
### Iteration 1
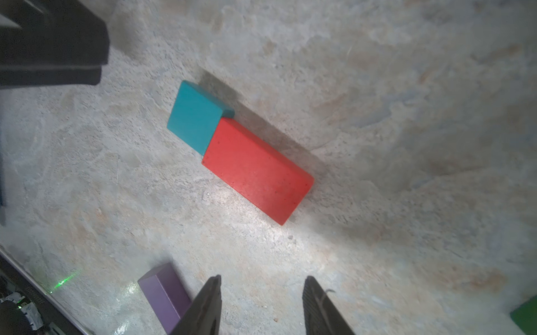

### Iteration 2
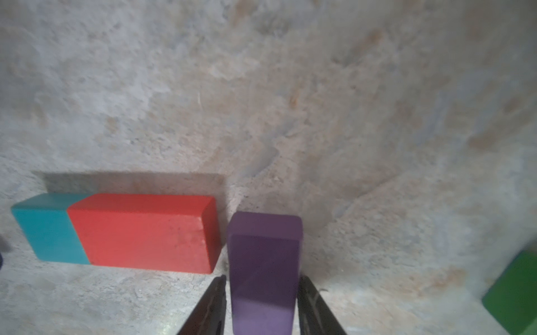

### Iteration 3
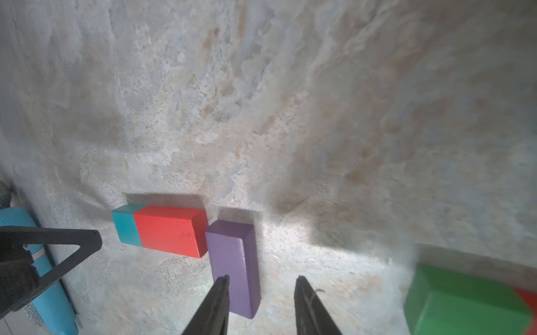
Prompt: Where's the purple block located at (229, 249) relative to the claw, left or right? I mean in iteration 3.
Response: left

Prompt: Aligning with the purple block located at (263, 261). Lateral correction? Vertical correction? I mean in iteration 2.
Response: right 0 mm / up 26 mm

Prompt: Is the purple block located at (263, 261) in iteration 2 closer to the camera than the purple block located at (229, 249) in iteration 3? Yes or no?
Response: yes

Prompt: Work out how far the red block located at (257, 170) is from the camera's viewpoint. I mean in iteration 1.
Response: 106 mm

